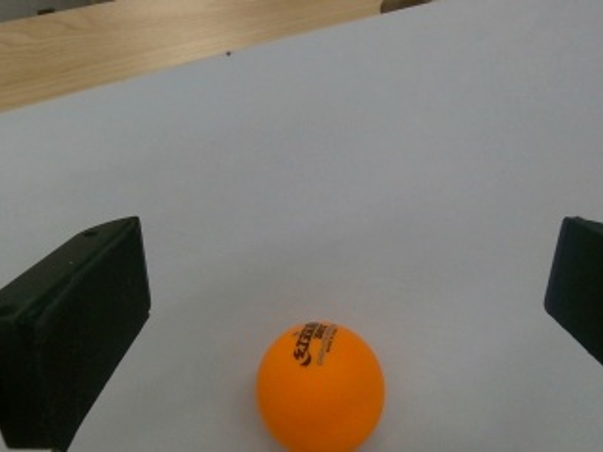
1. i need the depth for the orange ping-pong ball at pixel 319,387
113mm.
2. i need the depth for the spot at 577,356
162mm.
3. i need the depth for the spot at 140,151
194mm.
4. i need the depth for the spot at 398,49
244mm.
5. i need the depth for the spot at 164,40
263mm.
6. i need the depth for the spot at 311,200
188mm.
